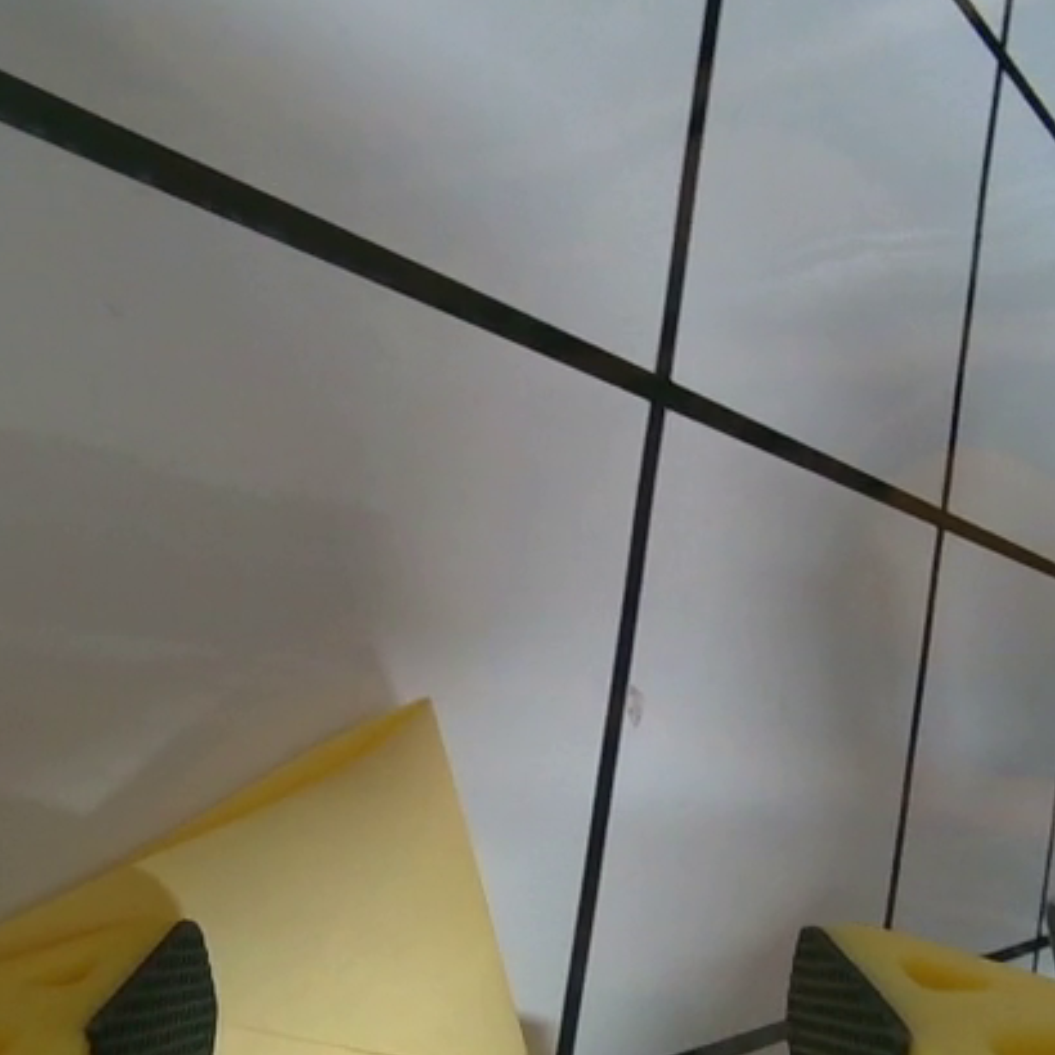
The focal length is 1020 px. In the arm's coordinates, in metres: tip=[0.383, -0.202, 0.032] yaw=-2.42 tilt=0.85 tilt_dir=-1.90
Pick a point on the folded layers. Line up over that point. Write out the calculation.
Folded layers: at (338, 925)
Spot straight below the gripper: (350, 903)
Gap right in the image ~ -0.001 m
Gap up in the image ~ -0.002 m
Image right, in the arm's axes = (cos(yaw), sin(yaw)) = (cos(-2.42), sin(-2.42)) = (-0.751, -0.661)
Image up, in the arm's axes = (-sin(yaw), cos(yaw)) = (0.661, -0.751)
Move = gap right * image right + gap up * image up = -0.001 * (-0.751, -0.661) + (-0.002) * (0.661, -0.751) = (-0.001, 0.002) m
Goal = tip + move = (0.383, -0.202) + (-0.001, 0.002) = (0.382, -0.200) m
Length of the move = sqrt((-0.001)**2 + 0.002**2) = 0.002 m
Already lined up (within 0.02 m)? 0.002 < 0.02, so yes
